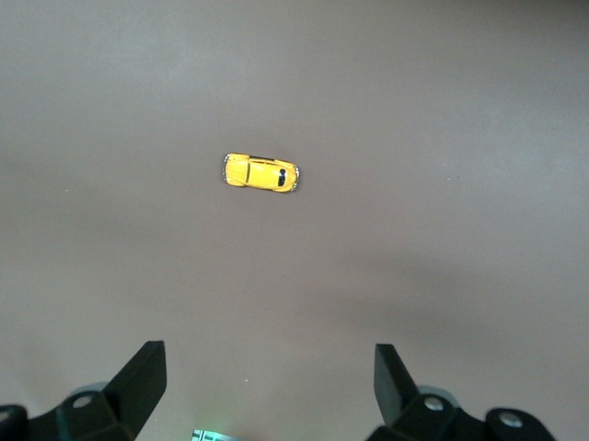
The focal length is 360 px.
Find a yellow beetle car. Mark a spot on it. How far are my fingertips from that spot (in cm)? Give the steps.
Where the fingertips would meet: at (273, 351), depth ≈ 16.4 cm
Yellow beetle car: at (244, 170), depth ≈ 51.7 cm
Forward = object depth − fingertip depth = 51.7 − 16.4 = 35.3 cm
Right of the fingertips ≈ -6.5 cm
Down from the fingertips ≈ -13.5 cm
Straight-line distance = √(forward² + right² + down²) = √(35.3² + (-6.5)² + (-13.5)²) = 38.3 cm
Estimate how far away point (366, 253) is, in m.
0.570
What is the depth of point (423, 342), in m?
0.600
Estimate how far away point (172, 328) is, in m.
0.609
